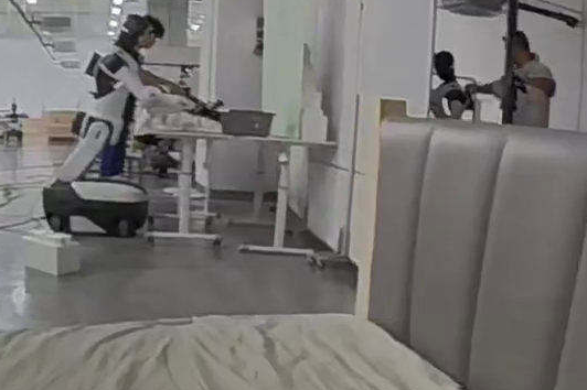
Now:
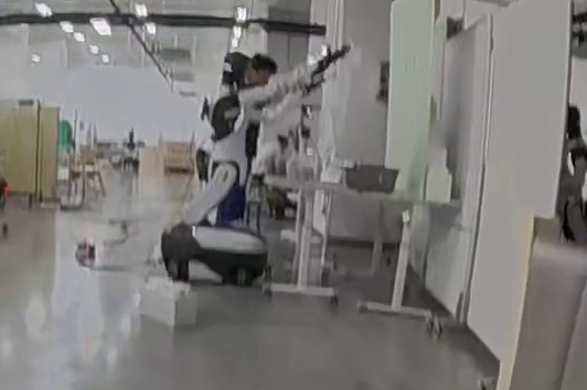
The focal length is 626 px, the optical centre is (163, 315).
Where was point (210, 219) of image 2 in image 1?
[90, 174]
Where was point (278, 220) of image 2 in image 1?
[161, 178]
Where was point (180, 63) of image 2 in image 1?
[61, 33]
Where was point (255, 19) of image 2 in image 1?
out of view
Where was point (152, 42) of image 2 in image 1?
[33, 12]
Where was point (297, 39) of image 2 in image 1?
[176, 3]
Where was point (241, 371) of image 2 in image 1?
[124, 312]
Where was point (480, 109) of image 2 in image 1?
[352, 52]
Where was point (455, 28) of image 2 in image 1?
out of view
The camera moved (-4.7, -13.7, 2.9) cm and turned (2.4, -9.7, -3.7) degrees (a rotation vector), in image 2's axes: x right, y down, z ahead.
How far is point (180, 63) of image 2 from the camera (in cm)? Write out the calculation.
Match in image 1: (61, 33)
Lens distortion: too large to triangulate
Depth by eye: about 688.8 cm
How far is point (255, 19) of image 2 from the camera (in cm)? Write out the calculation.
Match in image 1: out of view, so can't triangulate
Depth by eye: about 665.4 cm
